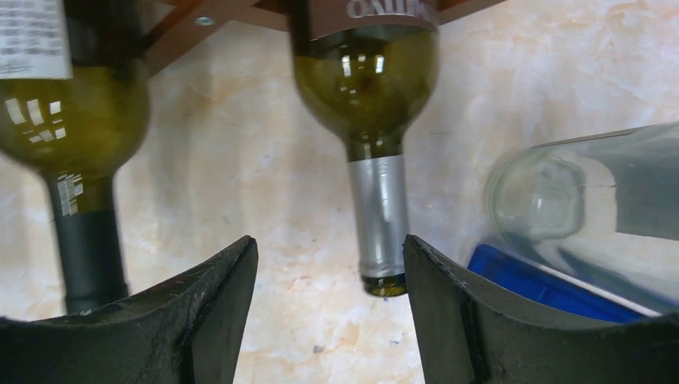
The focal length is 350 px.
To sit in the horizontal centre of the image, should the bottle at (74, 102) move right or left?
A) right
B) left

A

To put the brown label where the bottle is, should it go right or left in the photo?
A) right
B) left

B

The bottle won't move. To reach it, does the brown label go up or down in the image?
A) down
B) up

A

